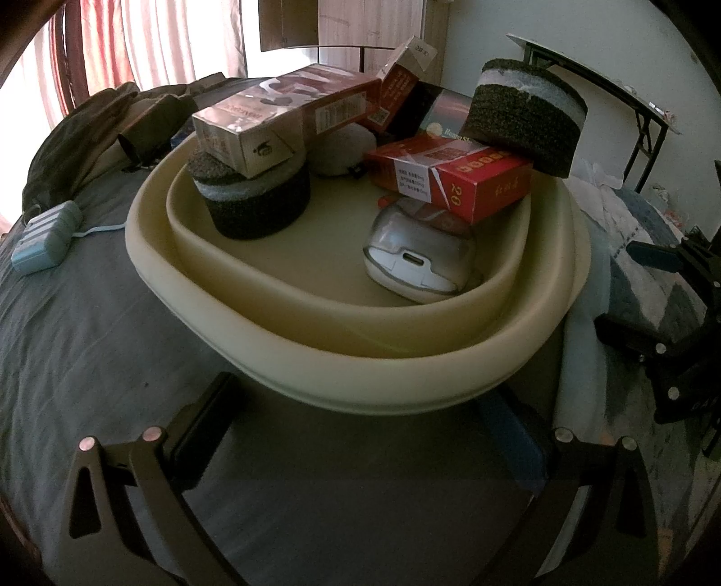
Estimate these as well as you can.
Work out which of point column 165, row 102 and point column 296, row 464 is closer to the camera.
Point column 296, row 464.
From this vantage point, how far off is point column 559, row 270? Measure in inches.
Roughly 3.5in.
What distance is point column 285, row 432 from the camera at? Measure in inches.
Roughly 3.8in.
I want to know how far point column 491, row 500 is from the camera. Measure in inches.
Roughly 3.1in.
Let me know the depth of point column 298, row 470. Measure in inches.
Roughly 3.5in.
From the camera, how far is point column 583, row 306? Measure in inches.
Roughly 4.8in.
Between point column 285, row 432 and point column 491, row 500, how far is it? Measure in inches.
Roughly 3.4in.
How far from point column 296, row 464 is point column 298, row 470? Measure in inches.
Roughly 0.1in.
